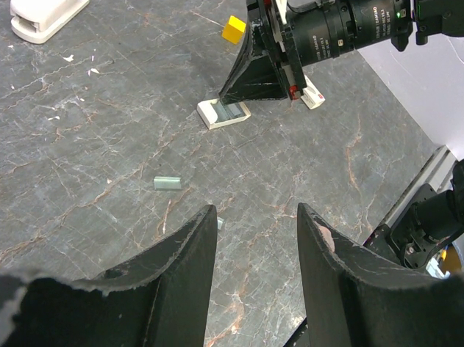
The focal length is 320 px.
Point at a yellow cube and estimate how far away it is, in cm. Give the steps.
Pixel: (236, 26)
Edges: (228, 41), (239, 20)
Apparent size = sqrt((239 - 228)^2 + (41 - 20)^2) = 24 px
Actual size: about 3.3 cm
Depth = focal length * actual size / apparent size = 320 * 3.3 / 24 = 44.0 cm
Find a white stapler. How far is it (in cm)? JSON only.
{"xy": [41, 12], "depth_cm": 28.7}
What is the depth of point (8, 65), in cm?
28.1
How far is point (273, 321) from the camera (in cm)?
29.6
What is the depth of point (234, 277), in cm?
29.7
